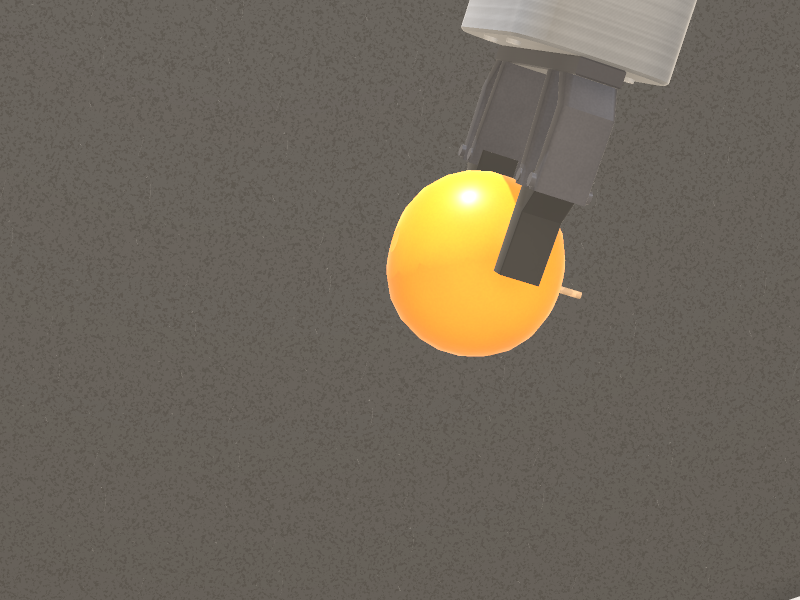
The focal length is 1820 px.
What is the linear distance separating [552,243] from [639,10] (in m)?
0.080

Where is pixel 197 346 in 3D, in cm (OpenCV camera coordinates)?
(-31.4, 7.2, 283.1)

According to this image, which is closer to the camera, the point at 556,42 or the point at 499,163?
the point at 556,42

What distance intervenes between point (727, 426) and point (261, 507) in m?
0.758

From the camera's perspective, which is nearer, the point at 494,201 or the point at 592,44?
the point at 592,44

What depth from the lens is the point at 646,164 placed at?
9.378 feet

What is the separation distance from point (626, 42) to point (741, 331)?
94.17 inches

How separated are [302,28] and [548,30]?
7.333 ft

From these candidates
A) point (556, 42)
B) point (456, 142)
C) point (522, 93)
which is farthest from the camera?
point (456, 142)

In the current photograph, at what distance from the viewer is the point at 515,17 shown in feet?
1.917

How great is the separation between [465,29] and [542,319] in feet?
0.363

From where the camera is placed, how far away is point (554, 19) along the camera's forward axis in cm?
57.2

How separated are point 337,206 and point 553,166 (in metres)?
2.253

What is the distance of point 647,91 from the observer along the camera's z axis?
2.841 metres

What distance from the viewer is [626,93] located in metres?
2.839

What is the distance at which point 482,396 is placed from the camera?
2888mm

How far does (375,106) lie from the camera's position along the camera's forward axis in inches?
110.35

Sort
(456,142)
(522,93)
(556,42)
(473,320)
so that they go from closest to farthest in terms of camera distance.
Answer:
(556,42) < (473,320) < (522,93) < (456,142)

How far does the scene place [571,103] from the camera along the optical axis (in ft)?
1.877

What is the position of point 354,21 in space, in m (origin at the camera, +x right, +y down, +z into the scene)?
(-0.069, -0.425, 2.780)

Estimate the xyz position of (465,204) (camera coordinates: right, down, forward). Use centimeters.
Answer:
(2.2, -3.2, 60.9)

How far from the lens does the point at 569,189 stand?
0.577 meters

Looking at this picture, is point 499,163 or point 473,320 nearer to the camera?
point 473,320
